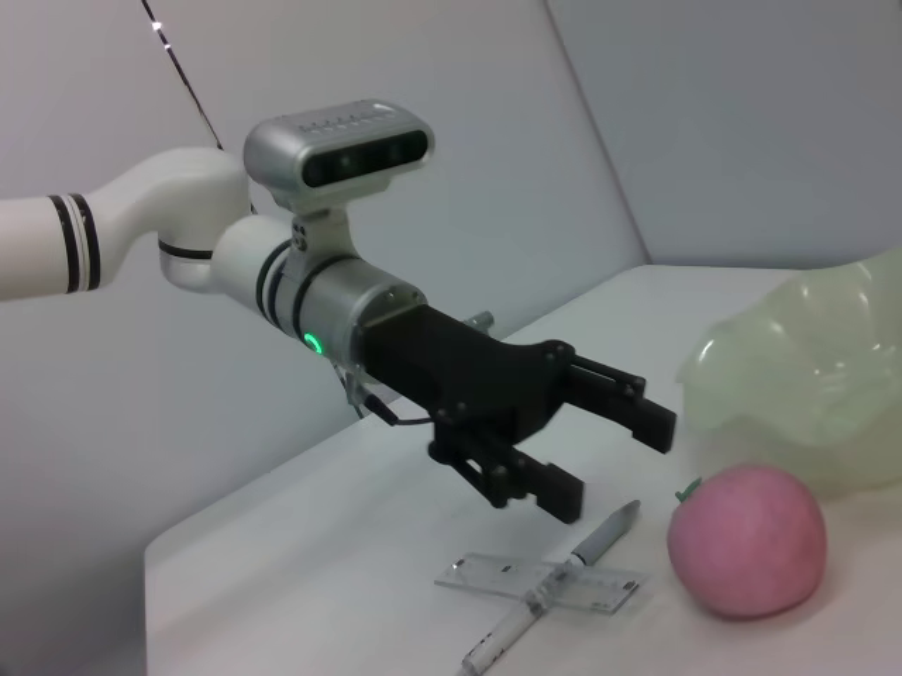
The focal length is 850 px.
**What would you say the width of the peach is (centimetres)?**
6.6

